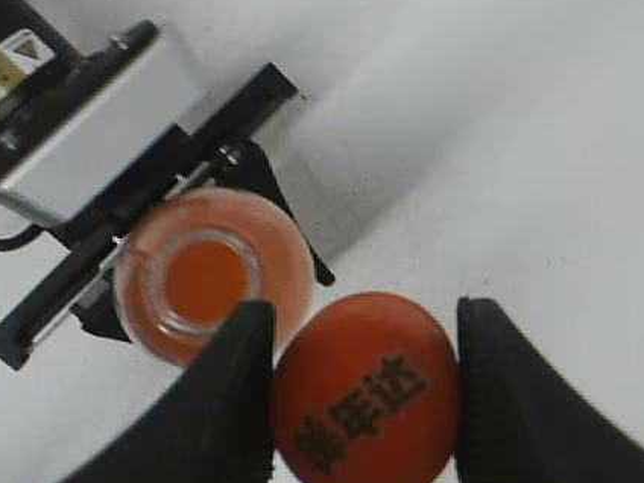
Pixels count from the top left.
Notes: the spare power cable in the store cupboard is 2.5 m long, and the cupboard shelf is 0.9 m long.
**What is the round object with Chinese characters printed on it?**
It is a bottle cap.

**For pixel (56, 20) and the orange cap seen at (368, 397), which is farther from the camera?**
pixel (56, 20)

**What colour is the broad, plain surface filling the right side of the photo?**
White or pale grey

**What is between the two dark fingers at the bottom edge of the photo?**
A red-orange bottle cap

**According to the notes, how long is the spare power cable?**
2.5 m

